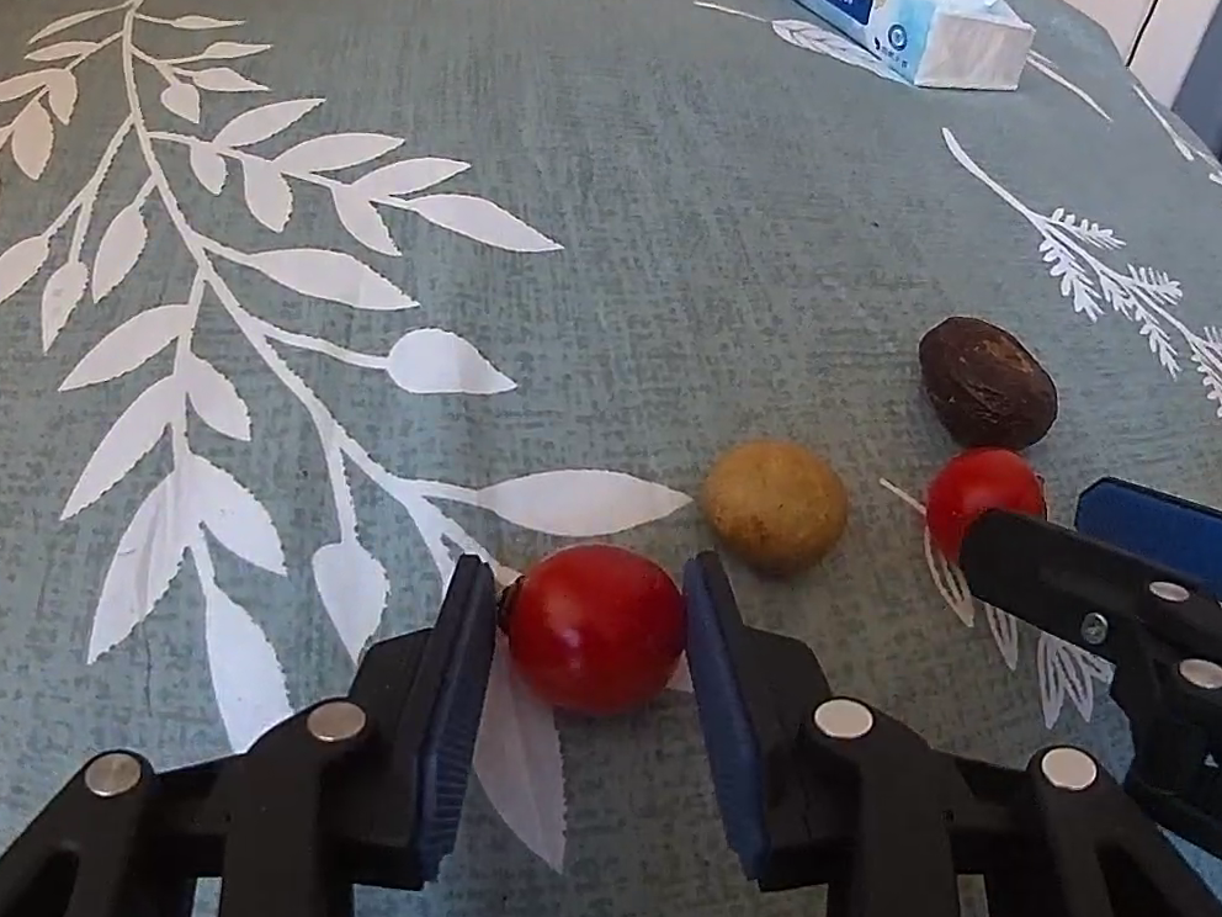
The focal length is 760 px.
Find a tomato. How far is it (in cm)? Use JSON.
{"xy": [595, 629], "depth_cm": 11.0}
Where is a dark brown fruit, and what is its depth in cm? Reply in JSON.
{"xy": [986, 385], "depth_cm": 16.4}
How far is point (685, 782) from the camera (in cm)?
11.6
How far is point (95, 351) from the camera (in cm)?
15.2
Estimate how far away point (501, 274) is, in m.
0.190
